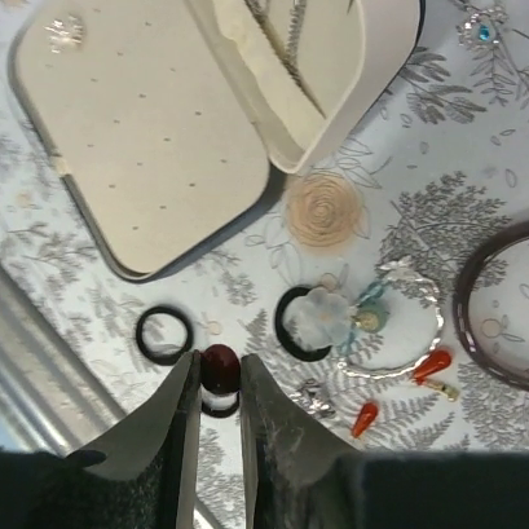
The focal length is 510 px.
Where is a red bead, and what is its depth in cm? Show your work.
Location: (217, 362)
Edge pixels: (220, 344), (220, 395)
Span in pixels = 395 - 344 = 51 px
Physical span ≈ 1.4 cm
Depth = focal length * physical span / span in pixels = 510 * 1.4 / 51 = 14.0 cm
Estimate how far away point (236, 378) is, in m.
0.142
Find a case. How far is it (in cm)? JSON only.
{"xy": [163, 117], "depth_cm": 24.8}
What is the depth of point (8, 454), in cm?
3.5
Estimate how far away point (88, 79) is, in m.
0.263
